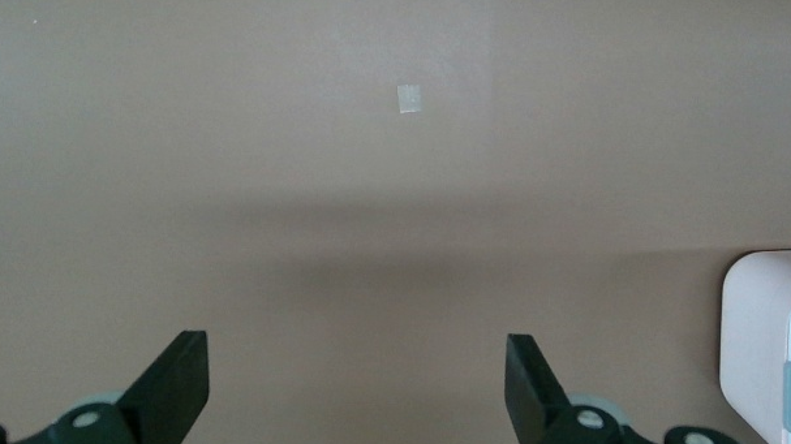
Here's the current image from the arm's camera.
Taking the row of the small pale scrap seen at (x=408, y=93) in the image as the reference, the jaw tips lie below it.
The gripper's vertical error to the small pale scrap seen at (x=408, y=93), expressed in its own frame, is 94 mm up.
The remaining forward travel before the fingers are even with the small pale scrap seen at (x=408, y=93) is 392 mm.
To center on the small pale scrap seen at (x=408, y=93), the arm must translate right.
